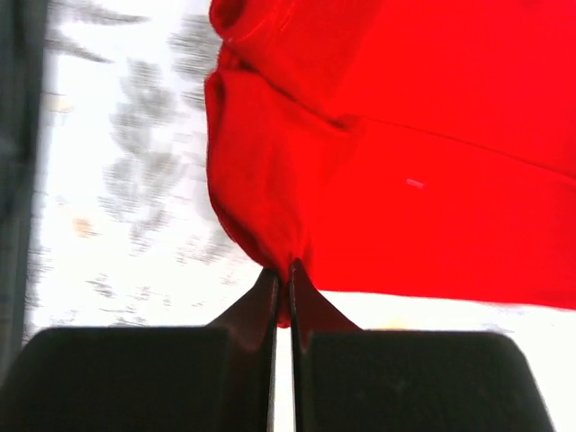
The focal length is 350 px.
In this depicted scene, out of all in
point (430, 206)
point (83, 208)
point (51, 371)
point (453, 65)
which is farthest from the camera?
point (430, 206)

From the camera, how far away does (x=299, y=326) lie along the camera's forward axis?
0.257 feet

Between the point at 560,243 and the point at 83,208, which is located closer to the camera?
the point at 83,208

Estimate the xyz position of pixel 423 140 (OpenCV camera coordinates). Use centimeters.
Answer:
(8.4, -4.9, 22.0)

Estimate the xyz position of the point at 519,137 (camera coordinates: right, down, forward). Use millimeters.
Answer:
(154, -55, 233)

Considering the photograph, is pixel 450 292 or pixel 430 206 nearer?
pixel 430 206

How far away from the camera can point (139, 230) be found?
19.7cm

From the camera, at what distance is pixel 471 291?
26.8cm

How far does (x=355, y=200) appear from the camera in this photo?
21.7 cm

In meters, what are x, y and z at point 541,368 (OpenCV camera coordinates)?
(0.237, 0.139, 0.328)

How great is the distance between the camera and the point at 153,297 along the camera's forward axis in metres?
0.210

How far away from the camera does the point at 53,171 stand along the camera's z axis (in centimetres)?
17.7

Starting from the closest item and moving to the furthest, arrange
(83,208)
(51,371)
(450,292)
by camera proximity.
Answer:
(51,371) → (83,208) → (450,292)

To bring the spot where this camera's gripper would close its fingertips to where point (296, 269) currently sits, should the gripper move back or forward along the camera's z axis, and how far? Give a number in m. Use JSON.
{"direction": "back", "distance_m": 0.022}

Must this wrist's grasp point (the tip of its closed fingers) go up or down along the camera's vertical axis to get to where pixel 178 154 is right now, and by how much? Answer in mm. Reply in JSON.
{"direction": "up", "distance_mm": 54}

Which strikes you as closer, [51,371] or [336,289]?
[51,371]

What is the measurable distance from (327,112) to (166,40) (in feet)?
0.289

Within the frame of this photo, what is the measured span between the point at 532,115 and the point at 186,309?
0.836 feet

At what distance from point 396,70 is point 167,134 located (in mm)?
132

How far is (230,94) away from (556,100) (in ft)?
0.711

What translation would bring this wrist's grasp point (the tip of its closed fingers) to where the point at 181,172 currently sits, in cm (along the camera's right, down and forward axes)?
(-5.7, -4.5, 4.4)

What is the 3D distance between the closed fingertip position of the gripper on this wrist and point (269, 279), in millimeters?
33

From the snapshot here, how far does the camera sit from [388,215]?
227 millimetres

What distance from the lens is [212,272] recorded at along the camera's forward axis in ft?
0.706

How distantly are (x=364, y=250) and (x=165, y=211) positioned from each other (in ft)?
0.412

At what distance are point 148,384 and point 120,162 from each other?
177 millimetres

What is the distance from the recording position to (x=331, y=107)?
19.2 cm
